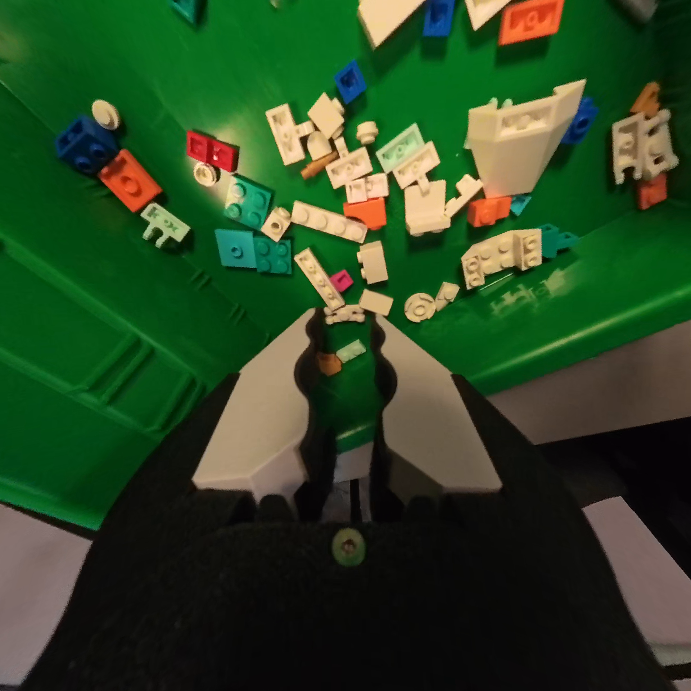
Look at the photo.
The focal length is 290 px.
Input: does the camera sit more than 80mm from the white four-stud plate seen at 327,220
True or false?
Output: True
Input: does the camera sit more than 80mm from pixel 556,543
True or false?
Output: False
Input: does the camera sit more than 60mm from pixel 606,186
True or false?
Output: True
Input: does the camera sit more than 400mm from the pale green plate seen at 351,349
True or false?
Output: False
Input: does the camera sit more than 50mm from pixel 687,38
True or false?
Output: True
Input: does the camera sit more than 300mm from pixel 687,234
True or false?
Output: False
